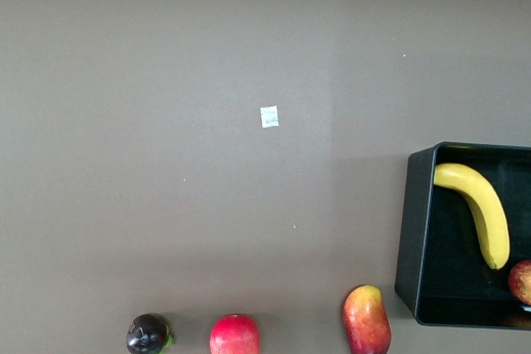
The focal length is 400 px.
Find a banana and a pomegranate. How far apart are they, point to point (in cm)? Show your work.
Banana: at (455, 177), depth: about 55.6 cm
Pomegranate: at (235, 334), depth: about 56.6 cm
Gap in the image plane: about 38.2 cm
Depth gap = 56.6 - 55.6 = 1.0 cm
Distance = sqrt(gap in the image plane^2 + depth gap^2) = sqrt(38.2^2 + 1.0^2) = 38.2 cm
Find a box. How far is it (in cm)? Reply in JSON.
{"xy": [446, 284], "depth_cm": 61.7}
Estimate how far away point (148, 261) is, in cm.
61.0
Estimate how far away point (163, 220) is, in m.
0.602
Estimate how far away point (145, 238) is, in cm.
60.6
